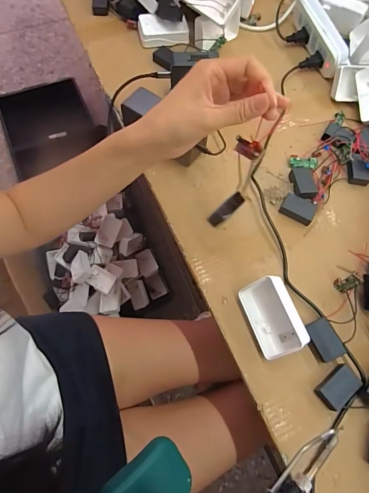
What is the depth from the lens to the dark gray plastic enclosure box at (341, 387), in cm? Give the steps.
Opposite edges: (354, 371), (323, 402)
Actual span across the view ≈ 5.2 cm
Span in the image = sqrt((354 - 323)^2 + (402 - 371)^2) = 44 px
Focal length ≈ 330 px
Distance from the camera = focal length * actual span / span in the image = 330 * 5.2 / 44 = 39.0 cm
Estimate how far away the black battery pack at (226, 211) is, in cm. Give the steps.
Opposite edges: (210, 225), (242, 194)
Actual span across the view ≈ 5.6 cm
Span in the image = sqrt((242 - 210)^2 + (225 - 194)^2) = 45 px
Distance from the camera = focal length * actual span / span in the image = 330 * 5.6 / 45 = 41.1 cm
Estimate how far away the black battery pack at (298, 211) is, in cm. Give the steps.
Opposite edges: (282, 200), (314, 216)
Actual span across the view ≈ 5.3 cm
Span in the image = sqrt((314 - 282)^2 + (216 - 200)^2) = 36 px
Distance from the camera = focal length * actual span / span in the image = 330 * 5.3 / 36 = 48.6 cm
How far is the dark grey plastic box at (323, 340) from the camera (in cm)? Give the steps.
Opposite edges: (314, 320), (336, 359)
Actual span across the view ≈ 5.6 cm
Span in the image = sqrt((336 - 314)^2 + (359 - 320)^2) = 45 px
Distance from the camera = focal length * actual span / span in the image = 330 * 5.6 / 45 = 41.1 cm
